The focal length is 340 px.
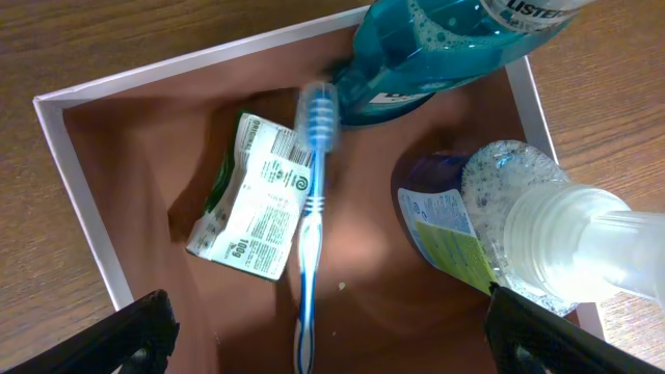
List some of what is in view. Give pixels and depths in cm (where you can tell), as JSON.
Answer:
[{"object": "green-white packet", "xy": [255, 197], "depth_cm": 18.8}, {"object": "clear pump bottle", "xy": [539, 239]}, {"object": "teal mouthwash bottle", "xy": [447, 52], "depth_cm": 10.1}, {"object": "blue-white toothbrush", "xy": [311, 229], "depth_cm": 19.9}]

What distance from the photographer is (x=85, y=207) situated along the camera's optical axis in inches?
4.88

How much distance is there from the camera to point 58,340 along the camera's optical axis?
0.202 meters

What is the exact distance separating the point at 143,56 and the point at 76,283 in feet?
0.474

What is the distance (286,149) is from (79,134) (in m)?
0.095

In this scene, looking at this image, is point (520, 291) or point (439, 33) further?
point (520, 291)

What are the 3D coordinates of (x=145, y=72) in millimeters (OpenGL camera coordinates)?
(-70, 43, -125)

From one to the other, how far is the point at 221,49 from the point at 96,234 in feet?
0.277

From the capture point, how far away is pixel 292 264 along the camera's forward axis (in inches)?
8.80

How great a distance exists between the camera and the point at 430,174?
0.600 feet

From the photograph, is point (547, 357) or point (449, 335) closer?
point (547, 357)

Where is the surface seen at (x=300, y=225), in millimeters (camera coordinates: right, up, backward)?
(-20, -23, -201)

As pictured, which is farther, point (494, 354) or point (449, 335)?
point (449, 335)

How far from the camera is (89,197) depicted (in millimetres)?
125

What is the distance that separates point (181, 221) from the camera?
0.211m

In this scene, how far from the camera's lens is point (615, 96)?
266mm

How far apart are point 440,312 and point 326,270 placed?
8.8 centimetres

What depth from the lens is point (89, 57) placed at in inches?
7.96
